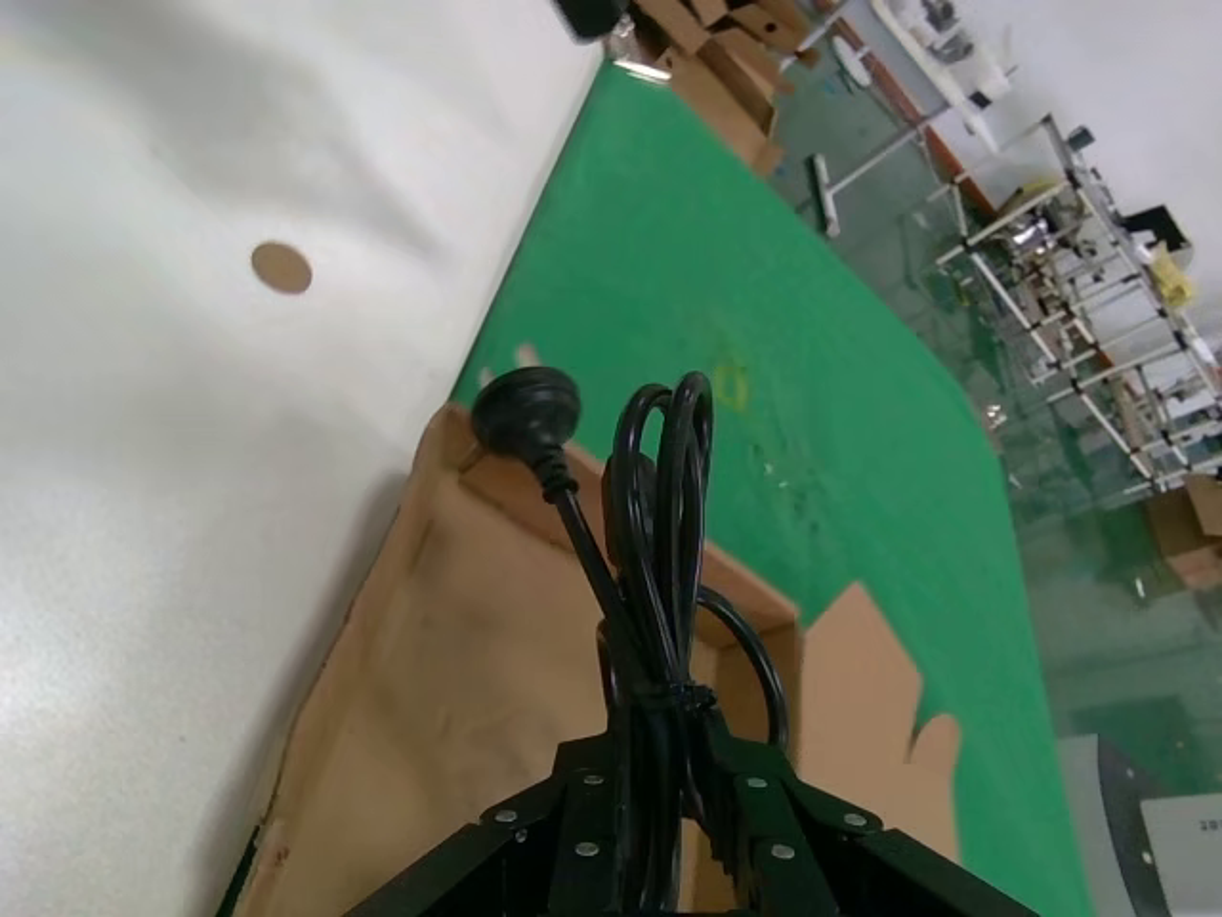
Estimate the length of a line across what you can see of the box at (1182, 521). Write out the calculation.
Actual size ≈ 57.6 cm
Edge pixels: (1182, 488), (1182, 581)
Apparent size = 581 − 488 = 93 px
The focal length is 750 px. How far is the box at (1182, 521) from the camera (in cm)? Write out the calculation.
Depth = focal length × actual size ÷ apparent size = 750 × 57.6 ÷ 93 = 464.5 cm
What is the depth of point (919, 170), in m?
4.580
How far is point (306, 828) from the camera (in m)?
0.236
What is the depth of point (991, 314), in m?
4.246
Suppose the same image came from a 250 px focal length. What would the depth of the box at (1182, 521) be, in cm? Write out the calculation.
Depth = focal length × actual size ÷ apparent size = 250 × 57.6 ÷ 93 = 154.8 cm
